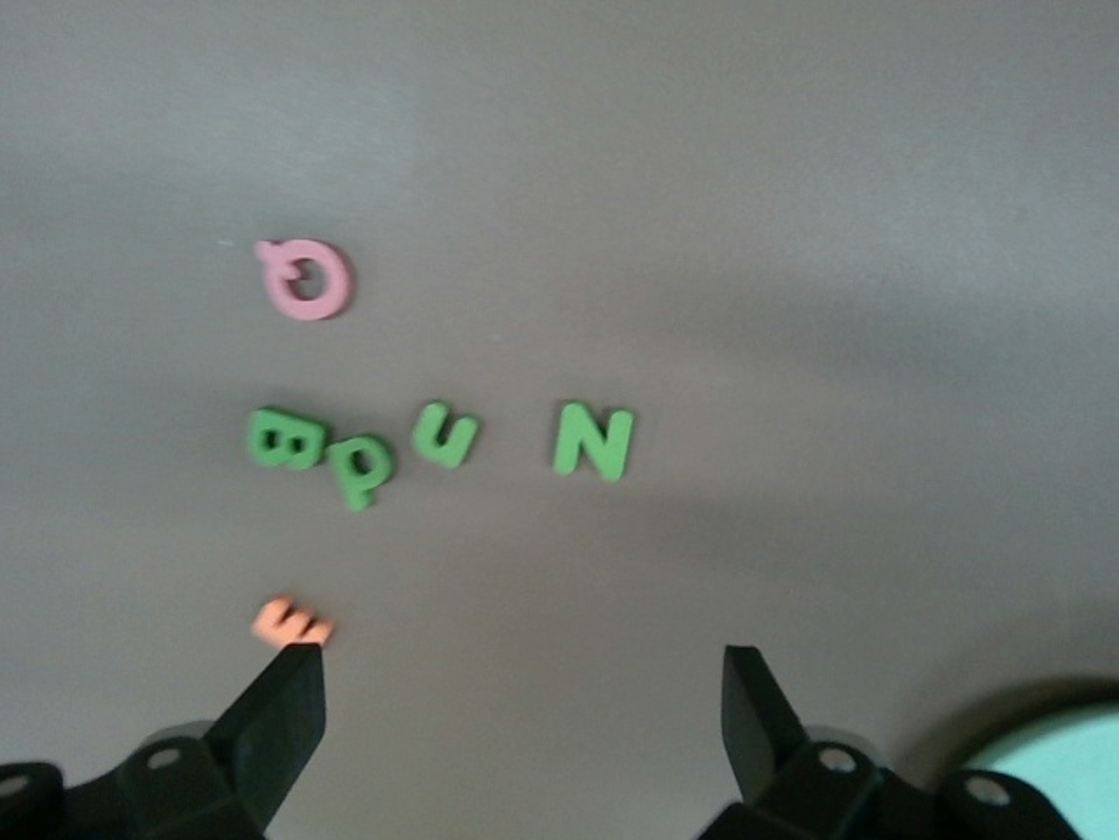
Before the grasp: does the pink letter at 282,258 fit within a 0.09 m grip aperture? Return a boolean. true
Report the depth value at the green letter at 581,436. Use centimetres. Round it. The camera is 29 cm from the green letter at 581,436.
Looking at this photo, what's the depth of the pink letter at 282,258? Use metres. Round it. The depth is 0.27 m.
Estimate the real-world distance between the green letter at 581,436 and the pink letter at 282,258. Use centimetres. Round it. Close to 14 cm.
